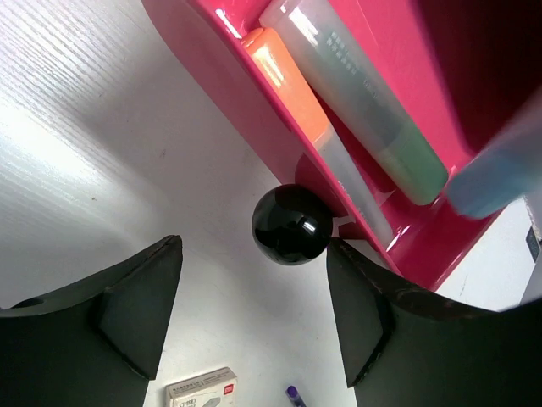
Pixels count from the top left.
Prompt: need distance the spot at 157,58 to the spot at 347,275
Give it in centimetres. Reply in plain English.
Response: The segment joining the spot at 157,58 and the spot at 347,275 has a length of 18.4 centimeters.

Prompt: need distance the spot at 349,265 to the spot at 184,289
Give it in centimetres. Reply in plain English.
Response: The segment joining the spot at 349,265 and the spot at 184,289 has a length of 17.2 centimeters.

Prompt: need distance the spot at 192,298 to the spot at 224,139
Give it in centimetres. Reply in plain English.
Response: The segment joining the spot at 192,298 and the spot at 224,139 has a length of 12.3 centimeters.

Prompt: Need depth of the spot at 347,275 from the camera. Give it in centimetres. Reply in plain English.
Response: In this image, the depth of the spot at 347,275 is roughly 11.1 centimeters.

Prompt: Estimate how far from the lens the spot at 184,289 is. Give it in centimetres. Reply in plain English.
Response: From where the picture was taken, the spot at 184,289 is about 24.9 centimeters away.

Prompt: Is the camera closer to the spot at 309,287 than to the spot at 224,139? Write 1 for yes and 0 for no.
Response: 0

